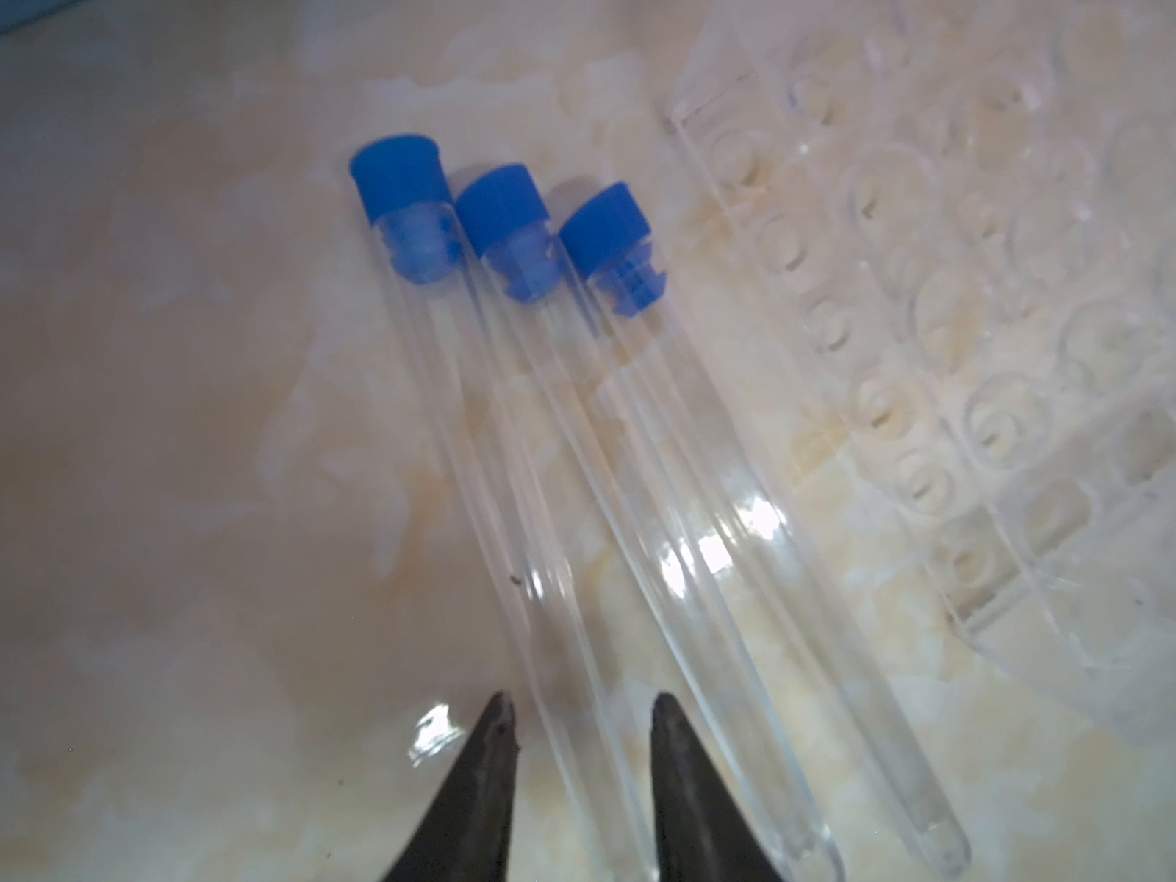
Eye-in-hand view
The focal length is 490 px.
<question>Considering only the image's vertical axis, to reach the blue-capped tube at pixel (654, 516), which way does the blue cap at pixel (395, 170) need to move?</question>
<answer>down</answer>
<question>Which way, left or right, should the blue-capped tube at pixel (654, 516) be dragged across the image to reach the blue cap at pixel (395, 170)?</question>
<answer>left</answer>
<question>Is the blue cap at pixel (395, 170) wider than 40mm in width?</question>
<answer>no</answer>
